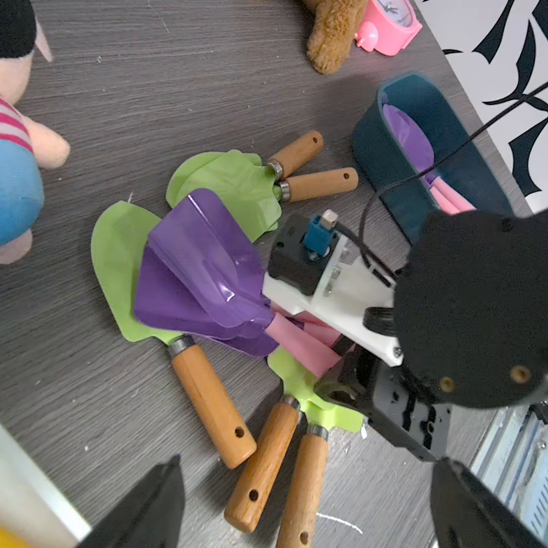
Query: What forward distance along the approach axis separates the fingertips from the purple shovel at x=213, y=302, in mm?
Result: About 135 millimeters.
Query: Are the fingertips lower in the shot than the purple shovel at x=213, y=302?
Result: Yes.
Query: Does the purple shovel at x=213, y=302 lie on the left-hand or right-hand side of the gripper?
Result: Left.
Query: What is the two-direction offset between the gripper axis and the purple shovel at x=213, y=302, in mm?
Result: Left 56 millimeters, down 24 millimeters.
